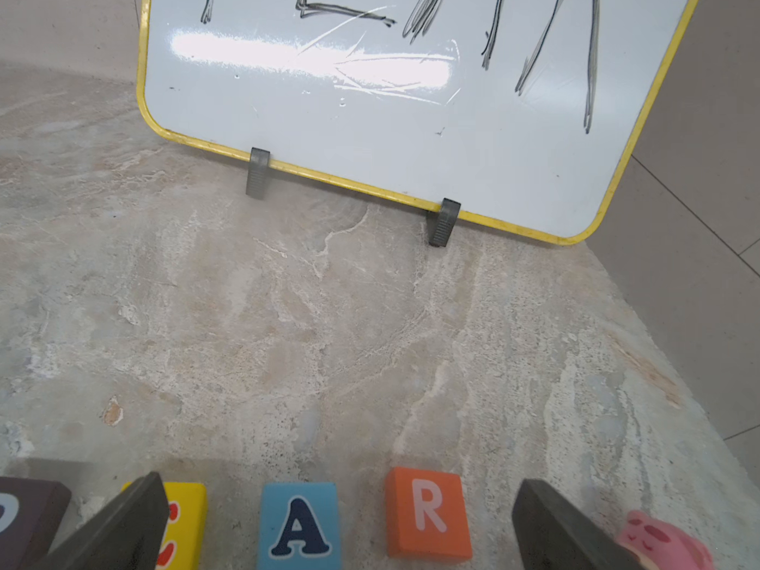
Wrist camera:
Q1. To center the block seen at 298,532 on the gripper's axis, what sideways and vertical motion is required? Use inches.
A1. 0.6 to the left, 1.9 down

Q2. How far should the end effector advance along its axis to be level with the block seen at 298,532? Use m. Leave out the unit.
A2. 0.021

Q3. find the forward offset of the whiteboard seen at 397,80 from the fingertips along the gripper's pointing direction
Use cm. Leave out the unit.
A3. 22.5

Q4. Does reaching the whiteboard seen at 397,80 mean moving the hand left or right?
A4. right

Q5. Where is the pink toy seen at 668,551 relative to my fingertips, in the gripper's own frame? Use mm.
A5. 128 to the right, 61 down, 23 forward

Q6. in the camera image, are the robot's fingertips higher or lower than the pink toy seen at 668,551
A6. higher

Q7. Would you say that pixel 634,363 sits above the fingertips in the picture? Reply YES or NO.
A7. YES

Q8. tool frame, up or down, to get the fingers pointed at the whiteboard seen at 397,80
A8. up

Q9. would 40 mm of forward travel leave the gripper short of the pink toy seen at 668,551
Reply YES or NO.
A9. NO

